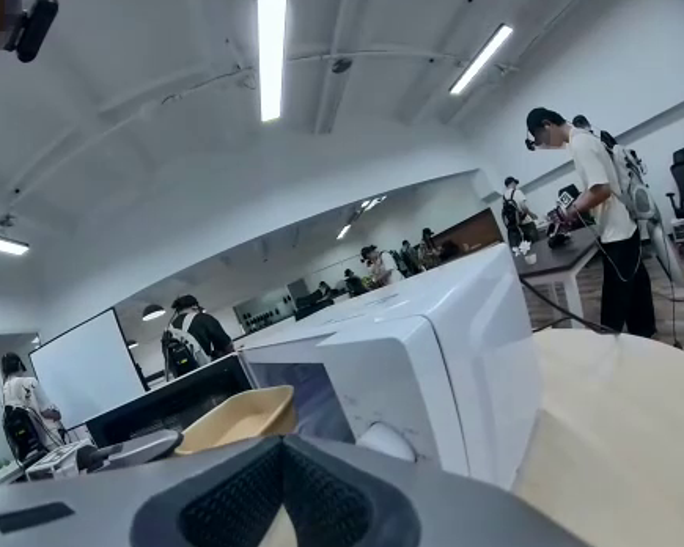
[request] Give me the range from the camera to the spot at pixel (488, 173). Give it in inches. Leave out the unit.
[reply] 166
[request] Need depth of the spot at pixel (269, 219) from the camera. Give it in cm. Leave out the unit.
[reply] 304
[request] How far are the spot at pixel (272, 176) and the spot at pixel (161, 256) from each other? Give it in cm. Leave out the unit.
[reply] 185
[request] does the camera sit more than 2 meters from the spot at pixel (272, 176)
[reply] yes
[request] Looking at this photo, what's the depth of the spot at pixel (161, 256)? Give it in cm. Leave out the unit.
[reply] 253
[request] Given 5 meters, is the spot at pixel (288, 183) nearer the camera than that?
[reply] yes
